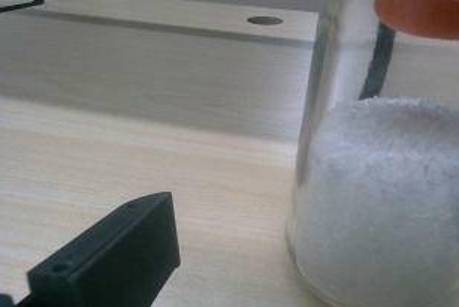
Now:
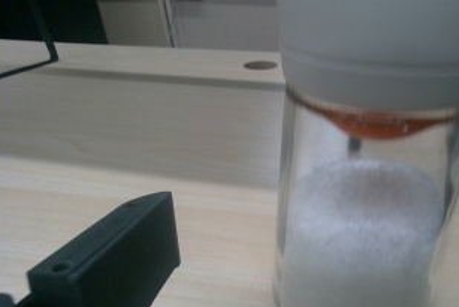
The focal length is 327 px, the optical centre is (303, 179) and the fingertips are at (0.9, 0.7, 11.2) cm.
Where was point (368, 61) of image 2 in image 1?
out of view
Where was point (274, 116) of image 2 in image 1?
[281, 69]
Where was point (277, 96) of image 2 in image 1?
[283, 51]
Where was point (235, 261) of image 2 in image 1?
[240, 211]
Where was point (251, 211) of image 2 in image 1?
[257, 161]
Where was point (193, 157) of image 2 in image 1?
[192, 105]
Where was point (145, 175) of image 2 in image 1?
[139, 120]
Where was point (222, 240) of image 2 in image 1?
[225, 189]
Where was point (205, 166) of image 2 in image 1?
[206, 115]
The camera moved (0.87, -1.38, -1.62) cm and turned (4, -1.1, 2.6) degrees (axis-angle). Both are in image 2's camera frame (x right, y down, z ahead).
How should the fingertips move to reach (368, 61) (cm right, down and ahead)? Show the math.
Match in image 1: out of view, so can't triangulate
Depth by eye ≈ 7.2 cm
Right of the camera = (x - centre x) · depth / focal length = (368 - 303) · 7.2 / 327 = 1.4 cm
Down from the camera = (y - centre y) · depth / focal length = (61 - 179) · 7.2 / 327 = -2.6 cm
Offset = (right, down, depth) - fingertips = (1.4, -2.6, 7.2) - (0.9, 0.7, 11.2) = (0.5, -3.3, -4.0) cm
Between the fingers? no
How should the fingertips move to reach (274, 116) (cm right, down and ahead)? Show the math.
Match in image 1: (281, 69)
Lens distortion: small
Without the rotation = (281, 69) rotated by (-4, 1.1, -2.6) degrees = (283, 95)
Parallax in y = 95 - 116 = -21 px
Pixels from centre = 95 - 179 = -84 px
Depth = (focal length · move down - pixels from centre · move ahead) / parallax = (327 · (-1.38) - (-84) · (-1.62)) / (-21) = (-451.26 - 136.08) / (-21) = -587.34 / (-21) = 28.0 cm
Right of the camera = (x - centre x) · depth / focal length = (274 - 303) · 28.0 / 327 = -2.5 cm
Down from the camera = (y - centre y) · depth / focal length = (116 - 179) · 28.0 / 327 = -5.4 cm
Offset = (right, down, depth) - fingertips = (-2.5, -5.4, 28.0) - (0.9, 0.7, 11.2) = (-3.4, -6.1, 16.8) cm
Between the fingers? no
